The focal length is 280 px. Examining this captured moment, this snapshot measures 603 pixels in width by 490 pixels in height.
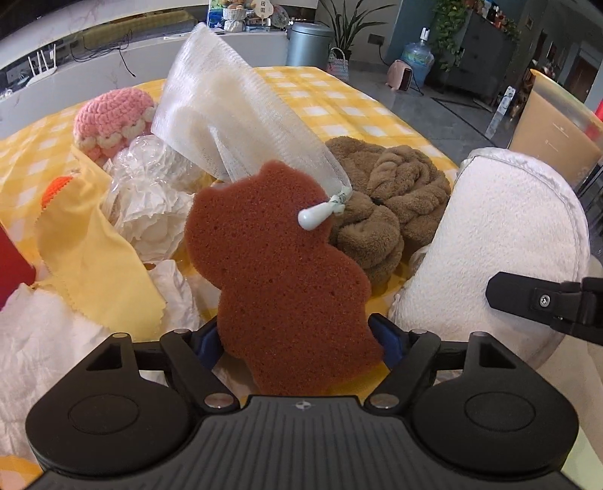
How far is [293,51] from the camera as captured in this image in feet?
4.45

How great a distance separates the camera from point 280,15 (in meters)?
1.32

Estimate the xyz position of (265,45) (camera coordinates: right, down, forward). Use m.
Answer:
(-0.218, -1.217, 1.320)

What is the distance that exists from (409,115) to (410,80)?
54.7 cm

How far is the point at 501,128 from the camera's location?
80.65 inches

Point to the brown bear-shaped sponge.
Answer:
(279, 271)

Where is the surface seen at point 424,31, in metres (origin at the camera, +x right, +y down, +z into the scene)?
(1.038, -1.880, 1.675)

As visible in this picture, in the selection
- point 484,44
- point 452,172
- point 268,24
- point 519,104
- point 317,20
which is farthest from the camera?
point 519,104

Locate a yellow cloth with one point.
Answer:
(94,264)

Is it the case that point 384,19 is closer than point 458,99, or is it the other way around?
point 384,19

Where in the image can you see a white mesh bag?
[225,109]

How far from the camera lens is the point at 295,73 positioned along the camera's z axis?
481 mm

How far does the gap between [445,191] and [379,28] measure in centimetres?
237.2

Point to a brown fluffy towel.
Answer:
[381,196]

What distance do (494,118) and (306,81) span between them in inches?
111.04

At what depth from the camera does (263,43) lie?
1306 millimetres

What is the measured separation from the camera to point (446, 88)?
2.12 meters

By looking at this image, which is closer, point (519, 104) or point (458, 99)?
point (458, 99)

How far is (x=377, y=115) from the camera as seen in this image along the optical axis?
406 millimetres

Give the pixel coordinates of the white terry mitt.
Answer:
(494, 241)

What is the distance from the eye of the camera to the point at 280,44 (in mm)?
1350

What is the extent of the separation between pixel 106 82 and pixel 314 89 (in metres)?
1.36
